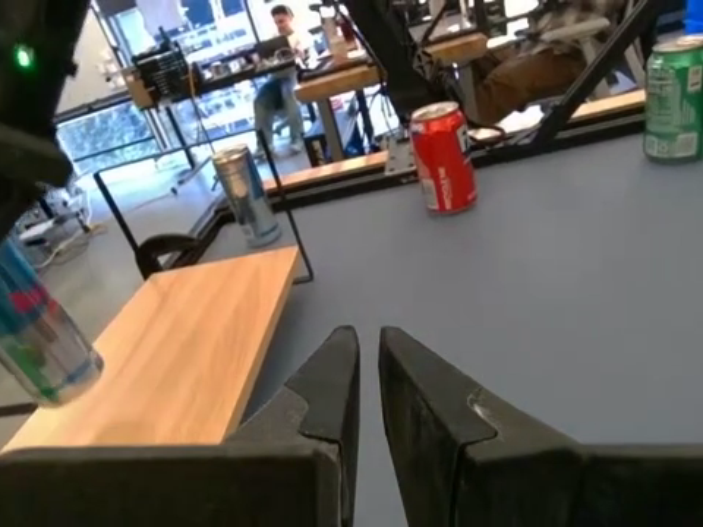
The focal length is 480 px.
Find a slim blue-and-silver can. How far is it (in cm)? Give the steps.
Pixel: (233, 160)
Edges: (229, 202), (265, 188)
Size in pixels = sqrt((265 - 229)**2 + (202 - 188)**2) = 39 px
Real size ~ 5.2 cm
Distance = focal length * real size / size in pixels = 480 * 5.2 / 39 = 64.0 cm
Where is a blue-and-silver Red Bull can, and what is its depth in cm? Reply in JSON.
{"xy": [2, 302], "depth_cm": 31.1}
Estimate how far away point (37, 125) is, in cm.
29.5
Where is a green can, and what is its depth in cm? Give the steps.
Pixel: (686, 63)
Edges: (681, 161), (687, 35)
Size in pixels = sqrt((687 - 681)**2 + (161 - 35)**2) = 126 px
Real size ~ 13.0 cm
Distance = focal length * real size / size in pixels = 480 * 13.0 / 126 = 49.5 cm
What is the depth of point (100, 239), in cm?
381.7
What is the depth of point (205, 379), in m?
0.37
